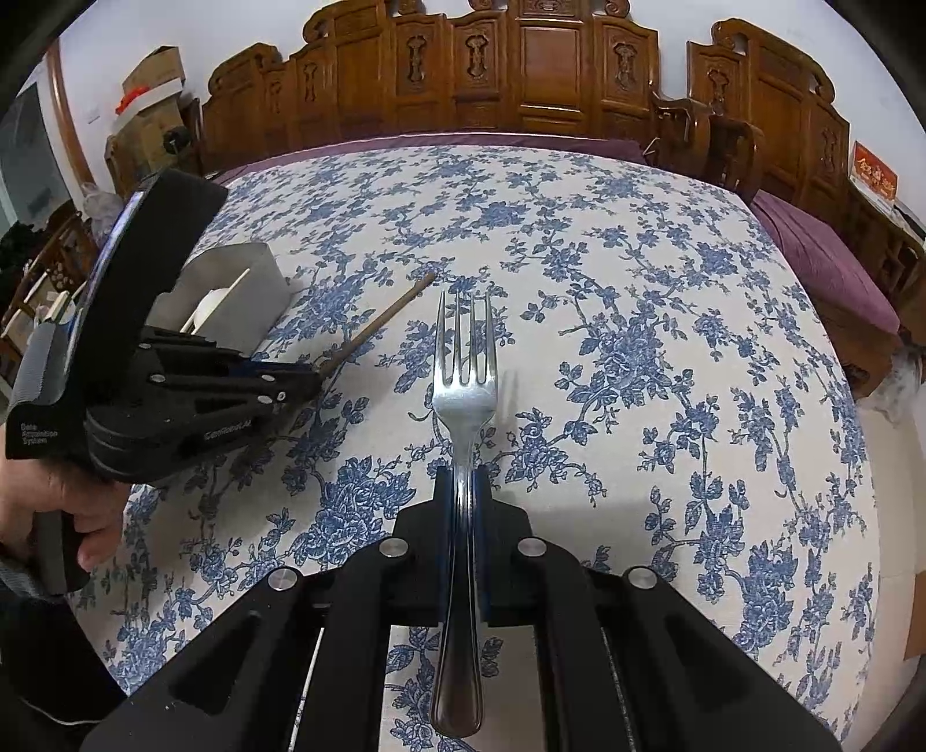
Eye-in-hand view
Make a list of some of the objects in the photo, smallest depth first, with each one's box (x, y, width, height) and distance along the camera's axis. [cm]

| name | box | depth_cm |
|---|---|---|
| white box | [146, 242, 148, 114] | 23.7 |
| purple seat cushion | [215, 131, 431, 53] | 78.3 |

